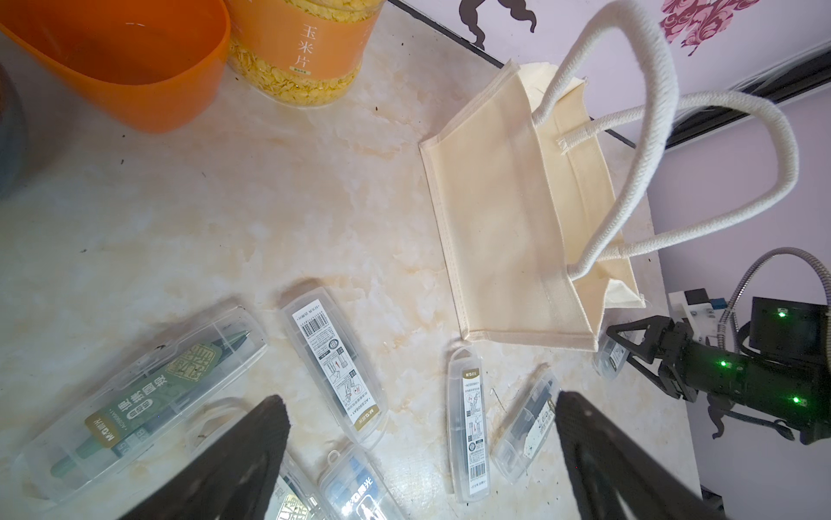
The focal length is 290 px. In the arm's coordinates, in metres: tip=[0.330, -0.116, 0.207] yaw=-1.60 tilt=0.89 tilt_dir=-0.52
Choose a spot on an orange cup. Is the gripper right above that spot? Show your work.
Orange cup: pixel (121, 59)
Where the gripper would land: (311, 370)
Gap right in the picture ≈ -0.167 m
Gap up in the picture ≈ 0.224 m
Picture right, in the arm's axes = (cos(yaw), sin(yaw)) = (cos(-1.60), sin(-1.60)) = (-0.029, -1.000)
Picture up, in the arm's axes = (-sin(yaw), cos(yaw)) = (1.000, -0.029)
Move = gap right · picture right + gap up · picture up = -0.167 · (-0.029, -1.000) + 0.224 · (1.000, -0.029) = (0.229, 0.161) m
Goal = tip + move = (0.330, -0.116) + (0.229, 0.161) = (0.559, 0.045) m
Distance to move = √(0.229² + 0.161²) = 0.280 m
Lined up (within 0.02 m)? 0.280 ≥ 0.02, so no
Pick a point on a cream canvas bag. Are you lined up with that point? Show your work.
Cream canvas bag: pixel (508, 225)
Where the gripper would land: (311, 370)
Gap right in the picture ≈ 0.147 m
Gap up in the picture ≈ 0.118 m
Picture right, in the arm's axes = (cos(yaw), sin(yaw)) = (cos(-1.60), sin(-1.60)) = (-0.029, -1.000)
Picture up, in the arm's axes = (-sin(yaw), cos(yaw)) = (1.000, -0.029)
Move = gap right · picture right + gap up · picture up = 0.147 · (-0.029, -1.000) + 0.118 · (1.000, -0.029) = (0.114, -0.150) m
Goal = tip + move = (0.330, -0.116) + (0.114, -0.150) = (0.444, -0.266) m
Distance to move = √(0.114² + (-0.150)²) = 0.188 m
Lined up (within 0.02 m)? 0.188 ≥ 0.02, so no
